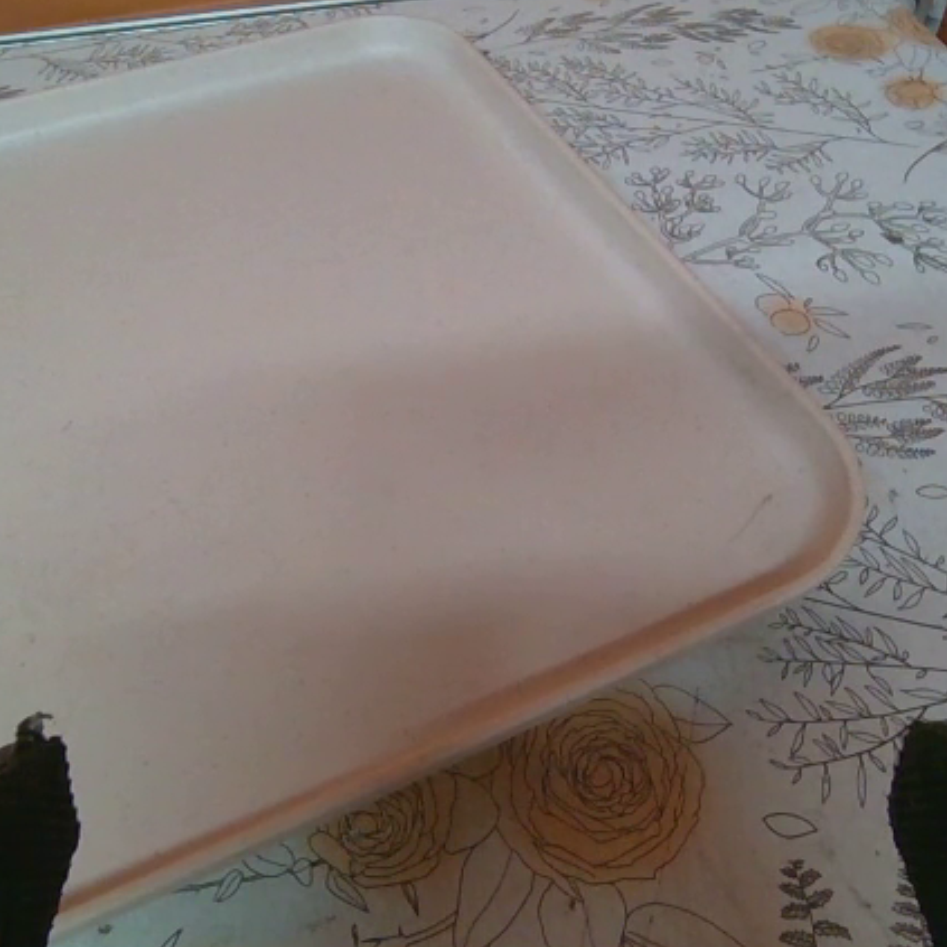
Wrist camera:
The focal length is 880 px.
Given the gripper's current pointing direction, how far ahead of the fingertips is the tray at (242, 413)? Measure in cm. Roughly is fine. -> about 13 centimeters
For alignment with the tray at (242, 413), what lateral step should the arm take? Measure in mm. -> left by 59 millimeters
